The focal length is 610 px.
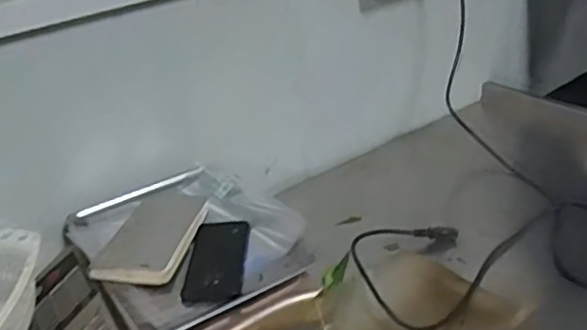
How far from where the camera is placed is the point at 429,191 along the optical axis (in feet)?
3.677

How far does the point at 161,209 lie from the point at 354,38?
0.484 meters

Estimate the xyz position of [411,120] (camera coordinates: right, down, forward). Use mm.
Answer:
(236, -89, 1236)

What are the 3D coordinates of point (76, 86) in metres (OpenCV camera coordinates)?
(-0.331, -0.119, 0.928)

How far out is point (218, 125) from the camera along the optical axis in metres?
1.051

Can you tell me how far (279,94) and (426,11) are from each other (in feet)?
1.137

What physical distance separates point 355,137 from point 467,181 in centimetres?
22.4

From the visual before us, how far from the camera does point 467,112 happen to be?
4.448 feet

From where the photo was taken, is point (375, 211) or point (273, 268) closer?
point (273, 268)

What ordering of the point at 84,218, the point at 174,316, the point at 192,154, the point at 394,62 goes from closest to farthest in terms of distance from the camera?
1. the point at 174,316
2. the point at 84,218
3. the point at 192,154
4. the point at 394,62

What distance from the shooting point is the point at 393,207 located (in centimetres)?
108.5

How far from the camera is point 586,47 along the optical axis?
145.8 centimetres

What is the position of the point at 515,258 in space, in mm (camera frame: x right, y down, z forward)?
(318, 134, 884)

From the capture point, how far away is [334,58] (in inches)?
43.79

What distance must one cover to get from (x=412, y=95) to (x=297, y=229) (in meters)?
0.505

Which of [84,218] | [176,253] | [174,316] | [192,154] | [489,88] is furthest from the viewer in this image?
[489,88]

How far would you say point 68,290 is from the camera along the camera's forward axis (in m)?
0.840

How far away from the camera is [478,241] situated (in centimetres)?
93.8

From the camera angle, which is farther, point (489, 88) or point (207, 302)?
point (489, 88)

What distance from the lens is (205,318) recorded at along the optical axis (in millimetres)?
697

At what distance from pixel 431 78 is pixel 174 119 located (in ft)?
1.727

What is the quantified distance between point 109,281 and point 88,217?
165 millimetres

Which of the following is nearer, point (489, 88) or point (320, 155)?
point (320, 155)
